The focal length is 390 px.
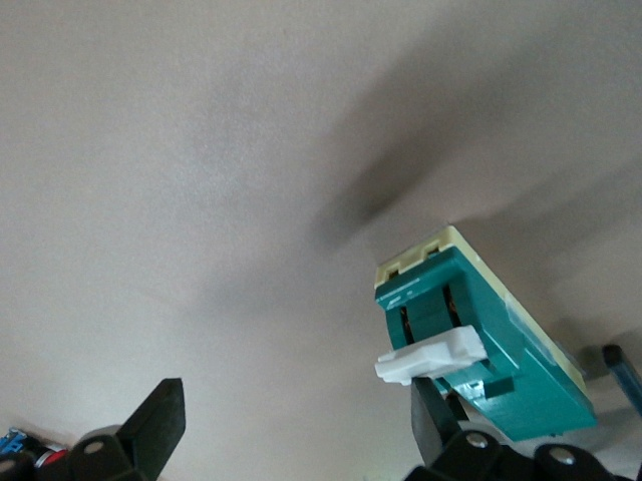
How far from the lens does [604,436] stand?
0.229 meters

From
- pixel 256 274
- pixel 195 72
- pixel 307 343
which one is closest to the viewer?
pixel 195 72

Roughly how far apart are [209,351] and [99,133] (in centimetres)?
15.7

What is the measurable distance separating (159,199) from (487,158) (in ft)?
0.523

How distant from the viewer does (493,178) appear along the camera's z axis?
0.157 meters

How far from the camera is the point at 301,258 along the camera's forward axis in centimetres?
20.4

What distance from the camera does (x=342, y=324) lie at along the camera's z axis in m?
0.225

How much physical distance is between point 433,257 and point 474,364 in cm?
4.6

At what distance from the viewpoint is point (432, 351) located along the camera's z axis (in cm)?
14.5

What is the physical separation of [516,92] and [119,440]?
172 millimetres

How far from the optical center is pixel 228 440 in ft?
1.131

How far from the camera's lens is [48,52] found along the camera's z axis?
0.559ft

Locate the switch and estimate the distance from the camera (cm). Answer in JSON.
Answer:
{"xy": [502, 371], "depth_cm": 15.5}

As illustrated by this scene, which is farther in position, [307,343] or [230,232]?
[307,343]

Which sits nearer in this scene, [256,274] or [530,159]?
[530,159]

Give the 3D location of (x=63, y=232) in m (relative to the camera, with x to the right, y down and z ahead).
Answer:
(-0.160, -0.006, 0.237)

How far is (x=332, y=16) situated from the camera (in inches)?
5.41

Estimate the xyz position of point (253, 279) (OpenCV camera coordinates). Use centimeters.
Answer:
(-4.0, 2.1, 22.1)
